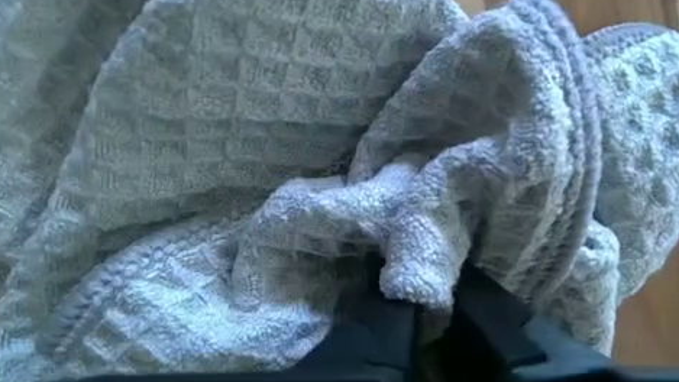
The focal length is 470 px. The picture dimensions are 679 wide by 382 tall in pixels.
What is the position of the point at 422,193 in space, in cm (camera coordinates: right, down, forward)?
(1.4, 0.0, 8.0)

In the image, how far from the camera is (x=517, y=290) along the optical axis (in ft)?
0.287

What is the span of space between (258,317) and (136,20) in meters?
0.055

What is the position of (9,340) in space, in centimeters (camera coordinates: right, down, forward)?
(-6.5, 3.0, 9.9)

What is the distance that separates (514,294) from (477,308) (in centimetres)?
1.8

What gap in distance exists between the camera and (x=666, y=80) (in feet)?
0.279

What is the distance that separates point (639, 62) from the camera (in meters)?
0.085

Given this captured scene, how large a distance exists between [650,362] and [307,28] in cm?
13.5

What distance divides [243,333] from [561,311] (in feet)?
0.202

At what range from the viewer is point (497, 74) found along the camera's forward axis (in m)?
0.075

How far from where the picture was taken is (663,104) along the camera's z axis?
0.277ft

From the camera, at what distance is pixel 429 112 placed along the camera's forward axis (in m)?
0.084

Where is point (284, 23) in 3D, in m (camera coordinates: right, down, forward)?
(-0.009, -0.028, 0.080)

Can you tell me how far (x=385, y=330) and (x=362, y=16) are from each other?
0.172 feet

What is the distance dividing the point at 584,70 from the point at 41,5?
0.094 meters

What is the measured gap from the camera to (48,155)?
0.097m

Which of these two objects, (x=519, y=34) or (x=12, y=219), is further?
(x=12, y=219)

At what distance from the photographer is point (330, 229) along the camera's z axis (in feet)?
0.274

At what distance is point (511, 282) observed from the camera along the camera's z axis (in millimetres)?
86
